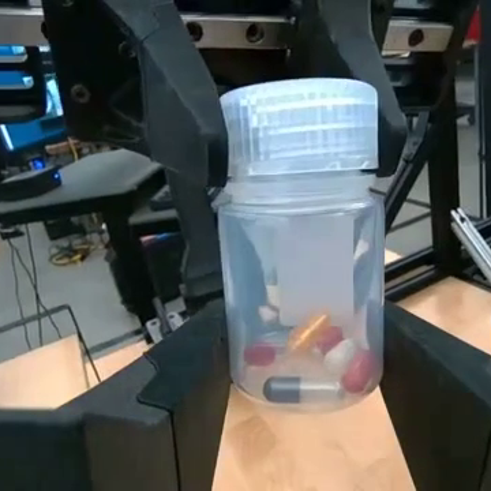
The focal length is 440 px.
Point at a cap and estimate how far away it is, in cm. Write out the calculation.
Location: (302, 122)
Edges: (227, 131), (377, 121)
Span in pixels = sqrt((377 - 227)**2 + (131 - 121)**2) = 150 px
Actual span ~ 2.8 cm
Distance = focal length * actual span / span in pixels = 440 * 2.8 / 150 = 8.2 cm
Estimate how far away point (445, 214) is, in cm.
63.9
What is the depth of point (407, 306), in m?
0.63
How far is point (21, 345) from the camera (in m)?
2.34
